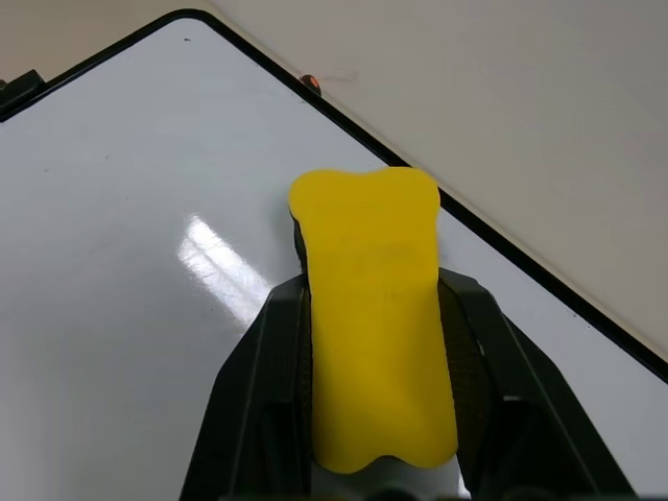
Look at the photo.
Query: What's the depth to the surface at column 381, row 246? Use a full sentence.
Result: The distance from the camera to the surface at column 381, row 246 is 9 cm.
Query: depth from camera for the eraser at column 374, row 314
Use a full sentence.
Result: From the viewpoint of this photo, the eraser at column 374, row 314 is 9 cm away.
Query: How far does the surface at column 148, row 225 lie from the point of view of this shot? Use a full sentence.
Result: The surface at column 148, row 225 sits 13 cm from the camera.
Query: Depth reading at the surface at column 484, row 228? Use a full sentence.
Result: The distance from the camera to the surface at column 484, row 228 comes out to 13 cm.
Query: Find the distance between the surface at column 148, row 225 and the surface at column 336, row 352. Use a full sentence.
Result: A string stretched from the surface at column 148, row 225 to the surface at column 336, row 352 would measure 8 cm.
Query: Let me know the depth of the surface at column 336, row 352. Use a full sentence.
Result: The range from the camera to the surface at column 336, row 352 is 8 cm.
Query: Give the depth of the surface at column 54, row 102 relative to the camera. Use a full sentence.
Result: By my estimate, the surface at column 54, row 102 is 14 cm from the camera.
